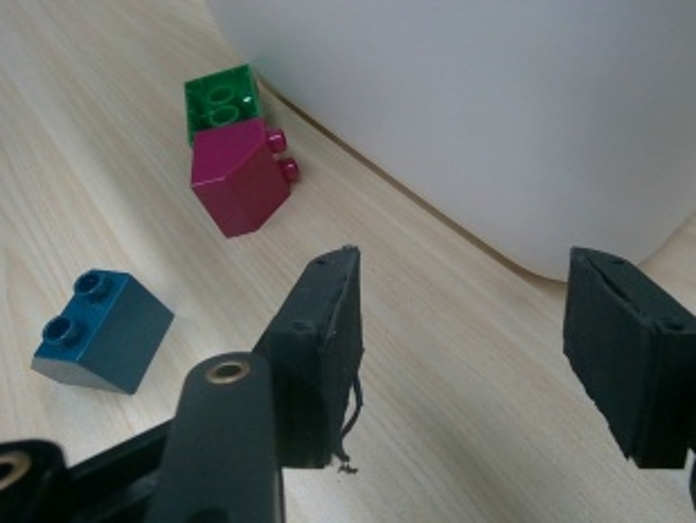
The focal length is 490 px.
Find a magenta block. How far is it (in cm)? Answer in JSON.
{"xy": [242, 179], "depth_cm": 18.5}
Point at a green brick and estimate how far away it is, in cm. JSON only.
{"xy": [221, 102], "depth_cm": 22.0}
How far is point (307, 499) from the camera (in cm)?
14.2
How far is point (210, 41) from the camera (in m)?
0.29
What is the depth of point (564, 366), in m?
0.16
